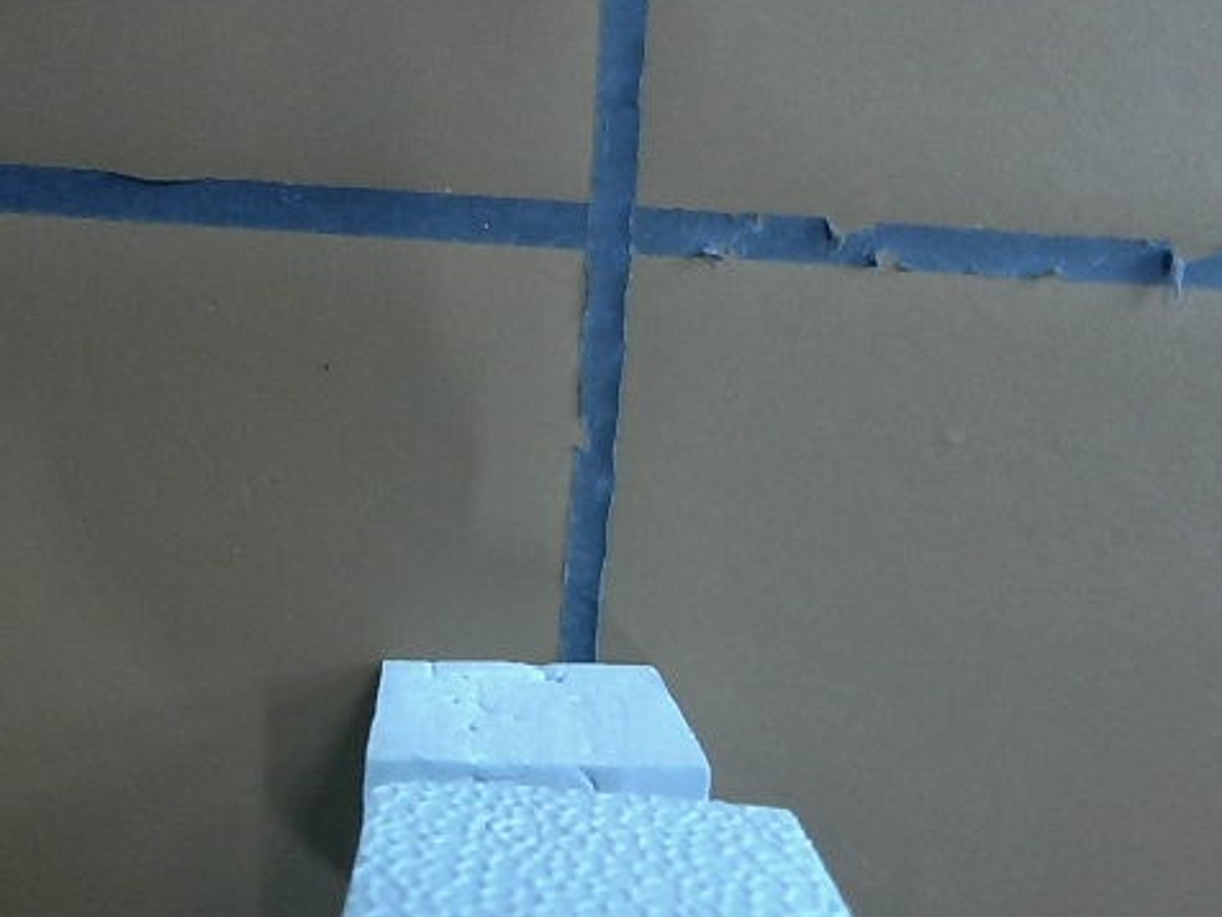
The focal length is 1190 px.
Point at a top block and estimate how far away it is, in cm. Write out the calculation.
Position in the image: (563, 725)
Edge pixels: (374, 724), (692, 732)
Size in pixels = sqrt((692 - 374)^2 + (732 - 724)^2) = 318 px
Actual size ≈ 6.0 cm
Depth = focal length * actual size / size in pixels = 1190 * 6.0 / 318 = 22.5 cm
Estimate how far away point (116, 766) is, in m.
0.262
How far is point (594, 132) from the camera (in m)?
0.250
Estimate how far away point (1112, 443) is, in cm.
26.7
